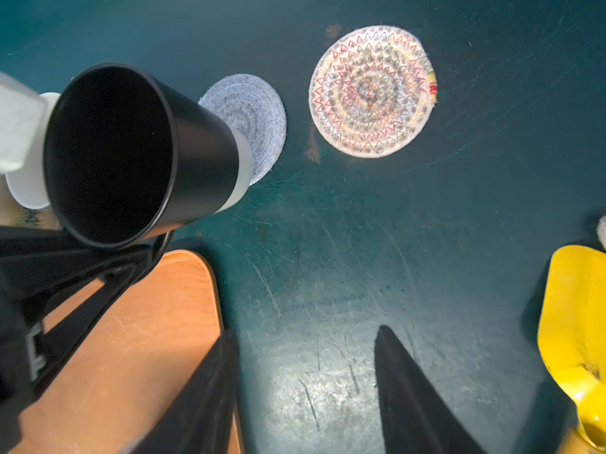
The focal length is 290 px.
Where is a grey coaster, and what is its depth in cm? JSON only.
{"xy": [242, 98], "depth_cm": 28.6}
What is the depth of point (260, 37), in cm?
29.3
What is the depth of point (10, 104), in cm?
9.7
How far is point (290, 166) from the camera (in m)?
0.267
